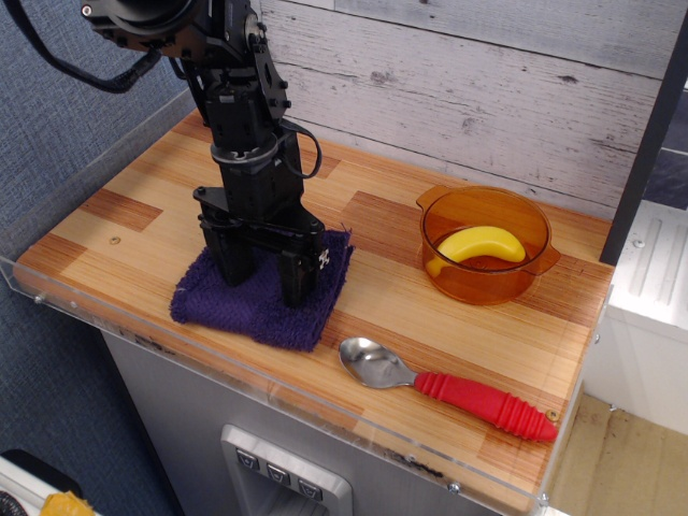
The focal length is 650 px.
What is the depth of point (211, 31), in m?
0.31
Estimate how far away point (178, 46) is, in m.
0.31
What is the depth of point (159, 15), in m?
0.27
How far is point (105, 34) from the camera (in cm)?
29.6
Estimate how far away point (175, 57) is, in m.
0.33
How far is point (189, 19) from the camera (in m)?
0.28
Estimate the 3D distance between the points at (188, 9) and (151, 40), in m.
0.04
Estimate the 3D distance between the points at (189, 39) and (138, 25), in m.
0.03
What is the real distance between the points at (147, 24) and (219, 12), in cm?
5.1
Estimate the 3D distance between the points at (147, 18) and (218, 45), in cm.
4.8
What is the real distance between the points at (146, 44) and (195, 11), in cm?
5.1
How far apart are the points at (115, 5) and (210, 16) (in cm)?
5.0
